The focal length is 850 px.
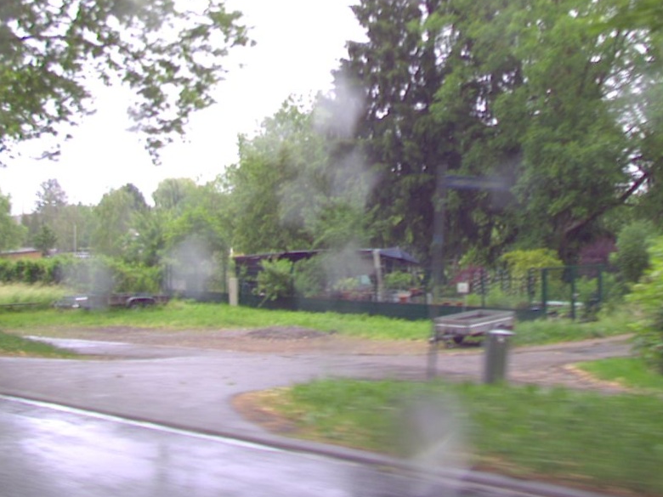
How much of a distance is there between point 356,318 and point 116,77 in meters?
11.8

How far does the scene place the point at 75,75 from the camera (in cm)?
1780

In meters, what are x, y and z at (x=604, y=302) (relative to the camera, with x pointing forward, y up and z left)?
(27.98, -1.72, -9.04)

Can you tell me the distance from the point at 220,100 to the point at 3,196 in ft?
198

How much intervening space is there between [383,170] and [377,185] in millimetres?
1183

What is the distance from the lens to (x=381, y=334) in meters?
25.3

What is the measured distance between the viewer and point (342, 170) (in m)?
43.5

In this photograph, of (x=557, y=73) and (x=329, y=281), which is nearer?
(x=557, y=73)

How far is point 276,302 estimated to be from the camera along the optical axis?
118 ft

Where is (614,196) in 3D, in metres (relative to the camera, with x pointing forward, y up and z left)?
(36.17, 2.16, -12.14)

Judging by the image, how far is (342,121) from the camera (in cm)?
4477

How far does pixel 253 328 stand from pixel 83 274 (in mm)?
22734

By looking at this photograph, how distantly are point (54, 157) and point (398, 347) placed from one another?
30.9 feet

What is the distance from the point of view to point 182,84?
20.7 meters

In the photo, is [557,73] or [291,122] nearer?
[557,73]

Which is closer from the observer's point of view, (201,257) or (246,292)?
(246,292)

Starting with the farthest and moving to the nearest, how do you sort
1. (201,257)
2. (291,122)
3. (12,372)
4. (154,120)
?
1. (291,122)
2. (201,257)
3. (154,120)
4. (12,372)

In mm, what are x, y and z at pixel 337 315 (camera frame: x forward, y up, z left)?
(30788, -2377, -242)

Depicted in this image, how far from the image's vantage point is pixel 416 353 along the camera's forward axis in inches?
757

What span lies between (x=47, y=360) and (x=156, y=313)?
20.8m

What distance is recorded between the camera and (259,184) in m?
51.1

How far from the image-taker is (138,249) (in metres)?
63.3

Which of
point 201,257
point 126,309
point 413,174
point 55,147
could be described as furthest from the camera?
point 201,257
